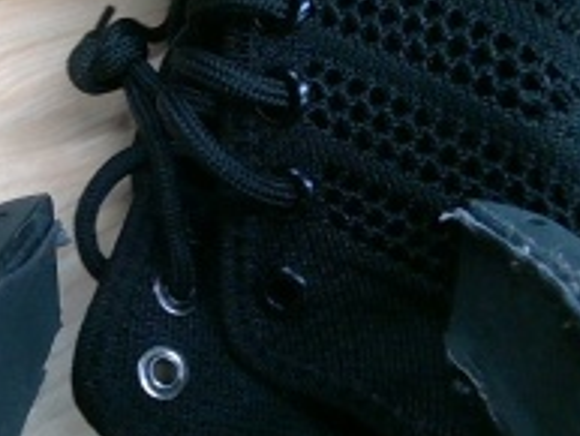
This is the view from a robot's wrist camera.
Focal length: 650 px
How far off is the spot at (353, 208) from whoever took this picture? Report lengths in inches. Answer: 4.4 inches
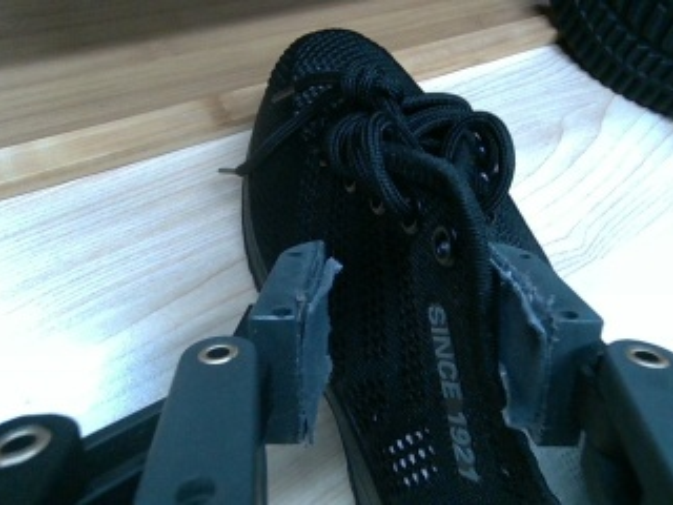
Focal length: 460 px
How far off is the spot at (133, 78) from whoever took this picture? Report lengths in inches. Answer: 9.8 inches
